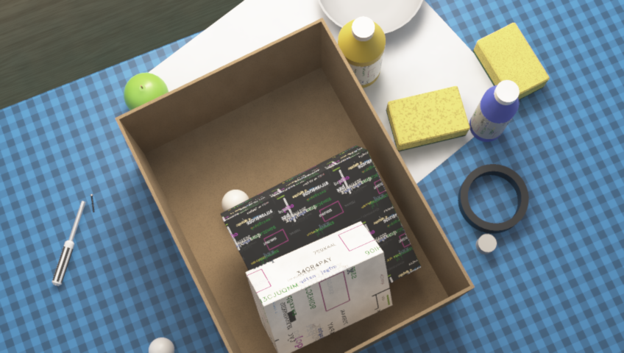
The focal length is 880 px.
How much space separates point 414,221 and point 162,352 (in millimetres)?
386

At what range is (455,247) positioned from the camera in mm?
1249

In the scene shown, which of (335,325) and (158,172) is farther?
(158,172)

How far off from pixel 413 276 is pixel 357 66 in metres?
0.30

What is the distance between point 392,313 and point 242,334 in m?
0.21

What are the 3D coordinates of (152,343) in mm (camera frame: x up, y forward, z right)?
(-227, 1193, -217)

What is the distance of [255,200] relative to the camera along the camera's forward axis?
3.810 ft

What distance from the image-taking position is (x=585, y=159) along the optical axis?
127.9cm

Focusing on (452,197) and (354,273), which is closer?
(354,273)

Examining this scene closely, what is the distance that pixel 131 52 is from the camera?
1968 millimetres

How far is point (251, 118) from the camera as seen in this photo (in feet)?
4.25

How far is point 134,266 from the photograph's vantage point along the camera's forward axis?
1.25 metres

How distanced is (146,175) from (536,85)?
0.57 m

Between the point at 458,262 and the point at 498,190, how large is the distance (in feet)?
0.76

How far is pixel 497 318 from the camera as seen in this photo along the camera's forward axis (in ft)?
4.02

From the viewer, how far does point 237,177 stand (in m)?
1.27

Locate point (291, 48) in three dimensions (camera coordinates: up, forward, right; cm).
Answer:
(17.3, 118.7, -2.8)

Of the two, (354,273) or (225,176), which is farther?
(225,176)

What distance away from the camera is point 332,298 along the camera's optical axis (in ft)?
3.51

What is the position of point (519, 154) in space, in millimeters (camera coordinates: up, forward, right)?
(32, 1281, 304)

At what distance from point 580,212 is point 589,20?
0.988 ft
